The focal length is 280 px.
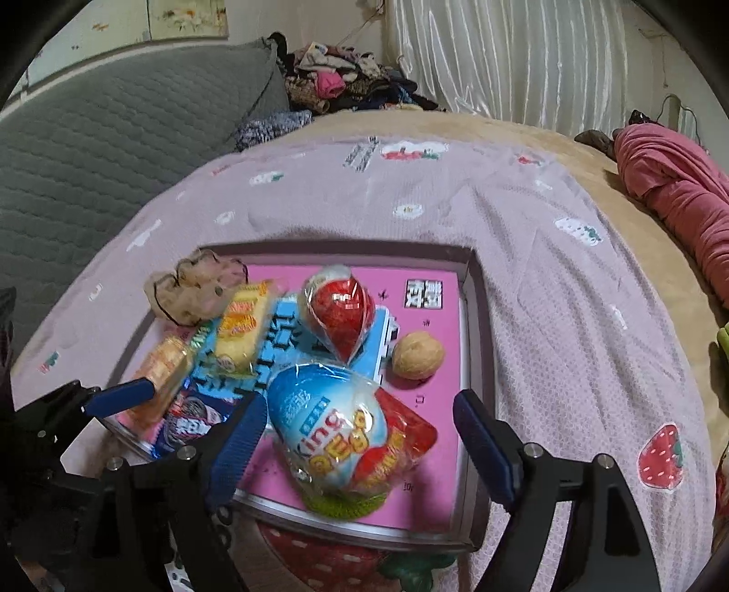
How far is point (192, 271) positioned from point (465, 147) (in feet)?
1.971

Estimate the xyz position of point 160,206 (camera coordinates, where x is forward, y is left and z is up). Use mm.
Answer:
(482, 462, 258)

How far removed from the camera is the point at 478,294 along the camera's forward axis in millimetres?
207

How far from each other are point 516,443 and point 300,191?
1.393 ft

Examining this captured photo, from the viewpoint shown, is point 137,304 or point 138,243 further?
point 138,243

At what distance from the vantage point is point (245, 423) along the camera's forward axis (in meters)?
0.088

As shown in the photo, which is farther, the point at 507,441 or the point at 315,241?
the point at 315,241

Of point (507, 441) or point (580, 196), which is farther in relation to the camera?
point (580, 196)

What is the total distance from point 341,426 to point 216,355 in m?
0.130

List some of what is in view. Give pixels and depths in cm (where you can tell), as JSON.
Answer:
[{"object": "green hair ring", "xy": [342, 506]}, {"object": "walnut", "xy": [417, 355], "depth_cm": 17.0}, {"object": "tray", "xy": [476, 364], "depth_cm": 17.8}, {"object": "grey quilted headboard", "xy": [91, 150]}, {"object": "lilac strawberry-print bedspread", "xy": [570, 296], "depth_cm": 21.2}]

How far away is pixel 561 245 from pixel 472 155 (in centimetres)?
33.8

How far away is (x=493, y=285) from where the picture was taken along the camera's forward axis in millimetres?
231

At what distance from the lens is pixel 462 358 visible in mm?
189

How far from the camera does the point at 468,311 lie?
0.701ft

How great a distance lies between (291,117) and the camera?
0.983m

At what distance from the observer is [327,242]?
0.261 m

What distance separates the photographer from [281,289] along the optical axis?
260 millimetres

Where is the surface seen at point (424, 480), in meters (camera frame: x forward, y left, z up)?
(0.140, -0.036, -0.094)
